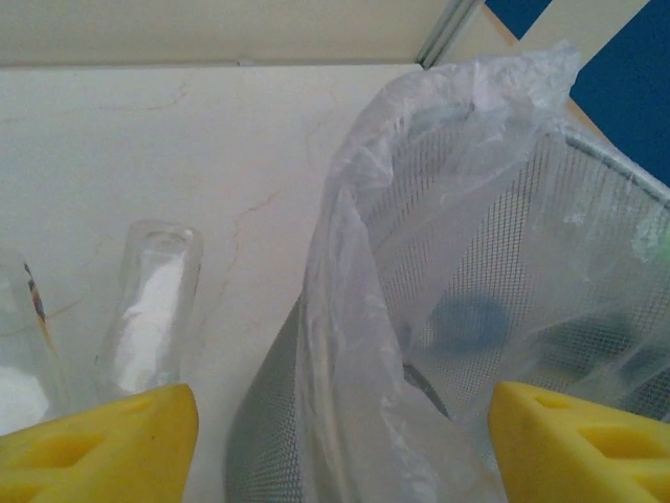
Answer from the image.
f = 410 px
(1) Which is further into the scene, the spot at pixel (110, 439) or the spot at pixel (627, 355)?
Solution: the spot at pixel (627, 355)
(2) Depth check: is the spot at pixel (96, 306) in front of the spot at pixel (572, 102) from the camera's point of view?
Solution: yes
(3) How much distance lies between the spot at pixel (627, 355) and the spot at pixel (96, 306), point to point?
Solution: 40.1 centimetres
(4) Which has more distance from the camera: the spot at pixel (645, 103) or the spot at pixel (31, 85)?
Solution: the spot at pixel (645, 103)
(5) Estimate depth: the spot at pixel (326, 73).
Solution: 64.3 centimetres
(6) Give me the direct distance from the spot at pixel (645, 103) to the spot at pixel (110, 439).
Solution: 72.6 centimetres
